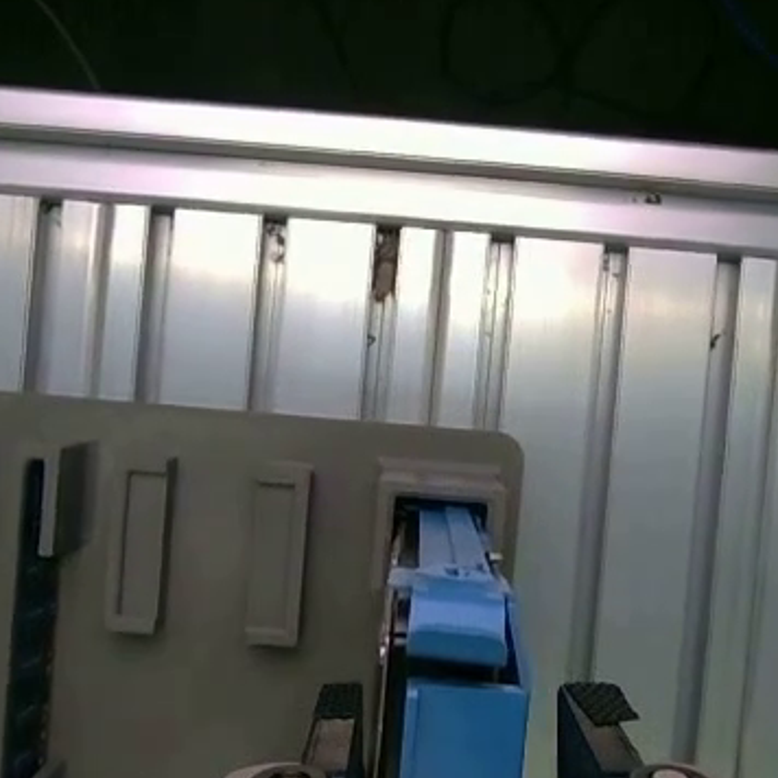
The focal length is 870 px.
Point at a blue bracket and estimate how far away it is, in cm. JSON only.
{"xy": [466, 680], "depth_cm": 14.6}
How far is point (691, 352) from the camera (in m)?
0.305
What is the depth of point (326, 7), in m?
1.130
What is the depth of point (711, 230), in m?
0.304
